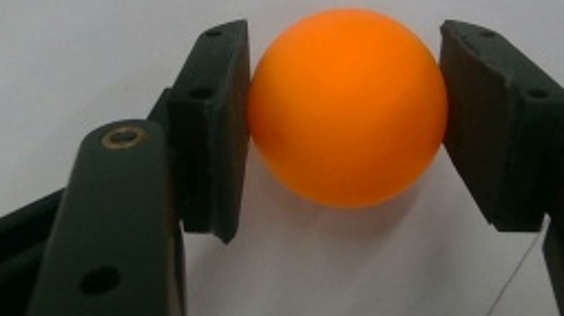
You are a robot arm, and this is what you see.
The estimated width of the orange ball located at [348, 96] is 3.6 centimeters.
